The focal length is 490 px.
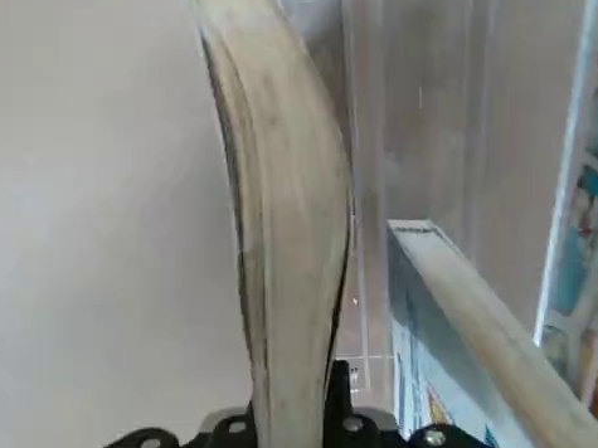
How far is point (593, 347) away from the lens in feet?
0.437

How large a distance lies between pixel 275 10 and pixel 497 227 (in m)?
0.251

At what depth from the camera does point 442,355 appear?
18.4 cm

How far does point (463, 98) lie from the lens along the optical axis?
284mm

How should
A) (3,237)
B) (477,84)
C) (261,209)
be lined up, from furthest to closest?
(3,237)
(477,84)
(261,209)

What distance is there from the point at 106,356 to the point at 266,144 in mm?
357

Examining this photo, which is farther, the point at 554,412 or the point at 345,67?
the point at 345,67

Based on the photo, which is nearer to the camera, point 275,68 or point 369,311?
point 275,68

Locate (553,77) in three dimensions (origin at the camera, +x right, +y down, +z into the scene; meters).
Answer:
(0.150, -0.087, 0.273)

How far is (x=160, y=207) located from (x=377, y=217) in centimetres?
14.8

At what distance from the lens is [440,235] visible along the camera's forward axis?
0.711ft

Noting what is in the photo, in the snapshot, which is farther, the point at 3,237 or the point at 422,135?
the point at 3,237

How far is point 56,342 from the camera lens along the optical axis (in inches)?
16.24

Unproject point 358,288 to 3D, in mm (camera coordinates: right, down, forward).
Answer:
(44, 48, 358)

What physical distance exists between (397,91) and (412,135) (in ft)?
0.097

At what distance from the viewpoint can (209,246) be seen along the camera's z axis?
353 mm

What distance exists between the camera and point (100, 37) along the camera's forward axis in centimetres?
29.0

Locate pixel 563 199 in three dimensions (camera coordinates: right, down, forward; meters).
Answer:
(0.078, -0.007, 0.138)

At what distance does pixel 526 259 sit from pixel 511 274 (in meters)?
0.016

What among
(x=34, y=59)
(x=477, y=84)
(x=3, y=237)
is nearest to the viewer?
(x=477, y=84)

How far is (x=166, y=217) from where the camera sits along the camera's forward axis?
13.57 inches

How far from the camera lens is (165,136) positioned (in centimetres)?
31.6
